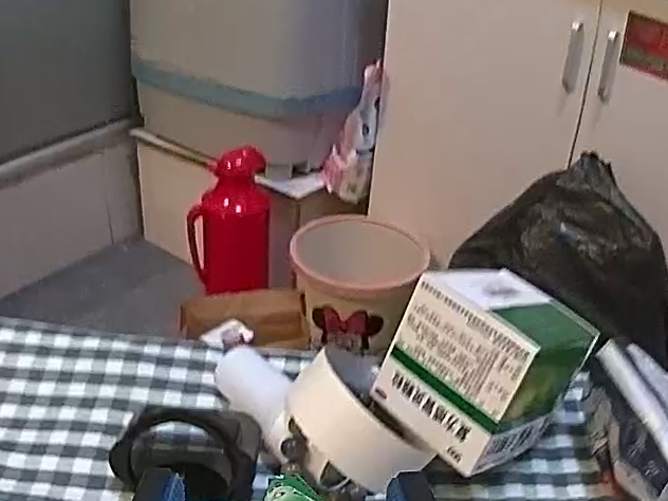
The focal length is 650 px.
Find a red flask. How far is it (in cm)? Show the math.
Position in the image: (234, 222)
Edge pixels: (187, 220), (270, 220)
Size in pixels = 270 − 187 = 83 px
Physical size ≈ 14.5 cm
Distance from the camera = focal length × physical size ÷ size in pixels = 650 × 14.5 ÷ 83 = 113.6 cm
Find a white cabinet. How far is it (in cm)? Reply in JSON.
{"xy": [604, 95], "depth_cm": 78.4}
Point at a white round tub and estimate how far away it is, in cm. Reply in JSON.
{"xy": [345, 425], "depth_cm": 29.9}
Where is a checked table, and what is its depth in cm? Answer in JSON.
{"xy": [12, 446], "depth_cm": 34.9}
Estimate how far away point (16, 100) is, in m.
1.17
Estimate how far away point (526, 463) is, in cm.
35.6
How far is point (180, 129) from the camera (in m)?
1.26
